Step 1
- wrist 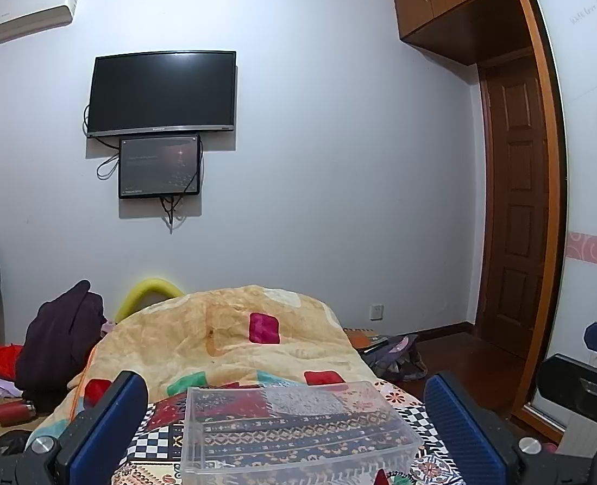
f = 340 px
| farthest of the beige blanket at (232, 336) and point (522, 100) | point (522, 100) |
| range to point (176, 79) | 141 cm |
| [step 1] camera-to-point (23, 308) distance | 130 cm |
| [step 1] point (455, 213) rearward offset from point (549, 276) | 108 cm |
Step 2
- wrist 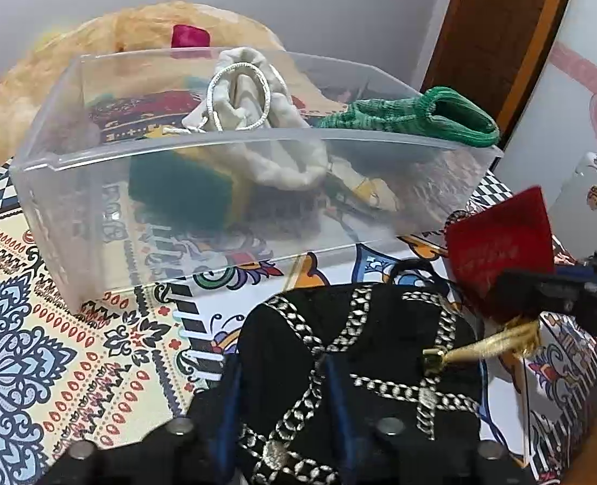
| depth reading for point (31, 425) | 8 cm |
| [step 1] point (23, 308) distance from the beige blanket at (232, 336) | 138 cm |
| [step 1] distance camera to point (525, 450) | 6 cm |
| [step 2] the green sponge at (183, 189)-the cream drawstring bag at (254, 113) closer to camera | the green sponge |
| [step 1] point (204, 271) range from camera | 163 cm |
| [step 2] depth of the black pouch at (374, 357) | 12 cm |
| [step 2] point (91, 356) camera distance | 11 cm |
